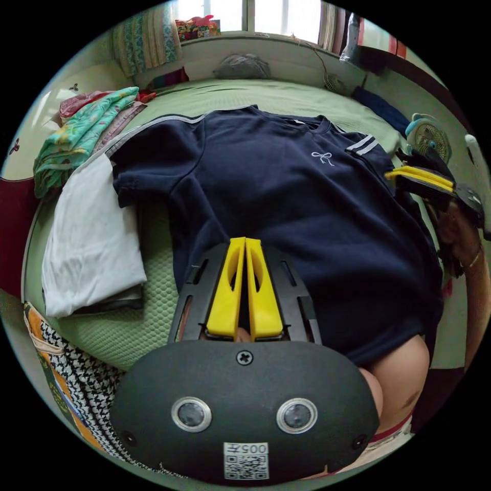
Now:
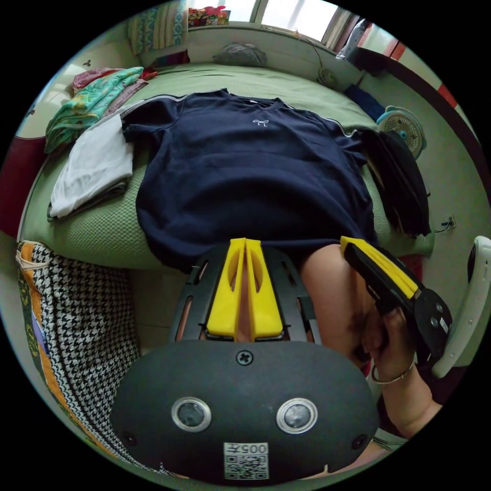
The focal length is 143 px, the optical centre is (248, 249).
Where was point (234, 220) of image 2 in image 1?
[333, 344]
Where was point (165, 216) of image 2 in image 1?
hidden
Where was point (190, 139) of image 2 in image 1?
[235, 197]
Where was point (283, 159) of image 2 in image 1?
[371, 226]
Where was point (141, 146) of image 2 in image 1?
[148, 208]
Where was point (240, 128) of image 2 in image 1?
[307, 171]
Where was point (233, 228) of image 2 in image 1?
hidden
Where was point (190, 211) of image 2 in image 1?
hidden
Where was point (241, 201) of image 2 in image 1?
[342, 317]
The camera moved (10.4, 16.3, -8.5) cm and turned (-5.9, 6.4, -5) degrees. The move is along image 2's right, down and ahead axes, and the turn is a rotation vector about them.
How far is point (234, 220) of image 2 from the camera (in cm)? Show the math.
In image 1: (333, 344)
Lens distortion: too large to triangulate
Depth ≈ 24.3 cm
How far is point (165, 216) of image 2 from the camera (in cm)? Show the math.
In image 1: hidden, so can't triangulate
Depth ≈ 21.9 cm
